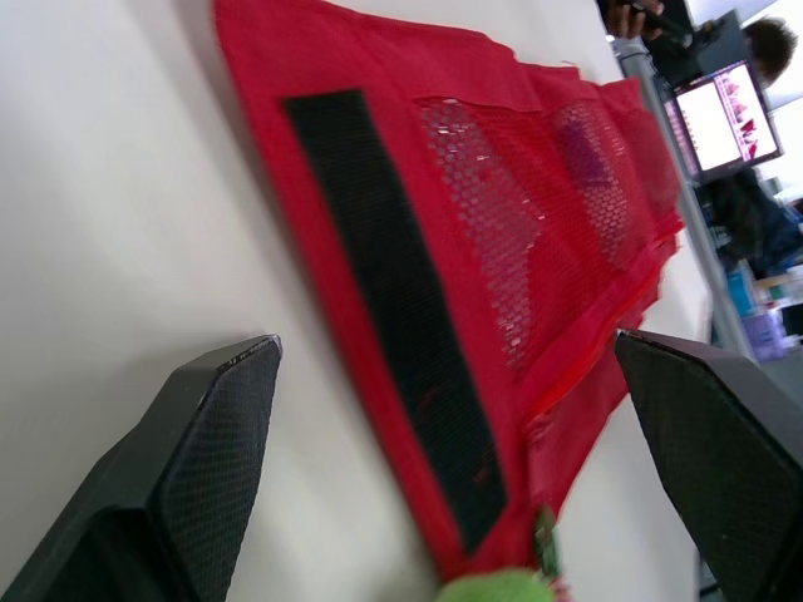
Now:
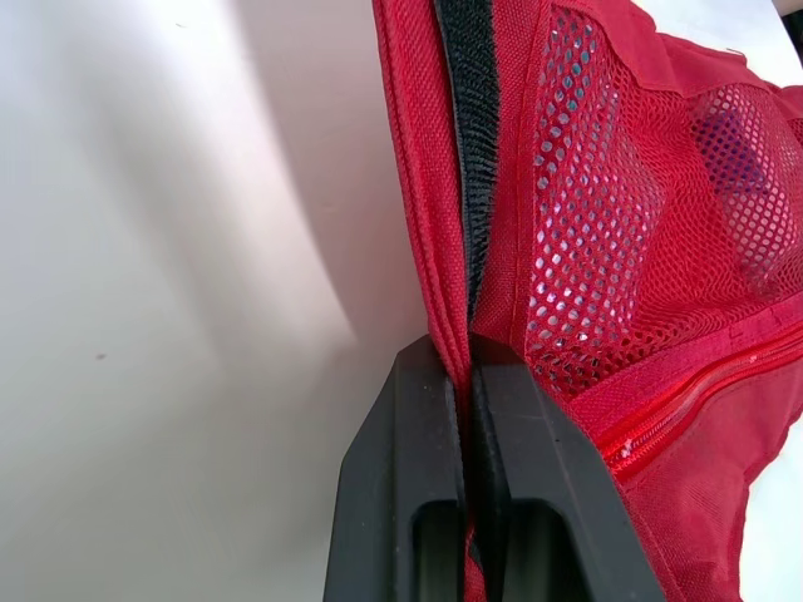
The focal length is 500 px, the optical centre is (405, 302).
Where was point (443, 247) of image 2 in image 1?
moved
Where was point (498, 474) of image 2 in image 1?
on the gripper
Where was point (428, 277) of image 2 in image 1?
moved
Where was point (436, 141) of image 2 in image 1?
moved
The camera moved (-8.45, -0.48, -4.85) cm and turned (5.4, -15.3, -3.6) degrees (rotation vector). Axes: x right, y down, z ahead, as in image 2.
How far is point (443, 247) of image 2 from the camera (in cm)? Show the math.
Same point in image 1: it moved, so can't triangulate
Estimated depth ≈ 7.4 cm
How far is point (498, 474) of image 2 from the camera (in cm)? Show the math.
Same point in image 1: it moves with the camera, so can't triangulate
Estimated depth ≈ 6.1 cm
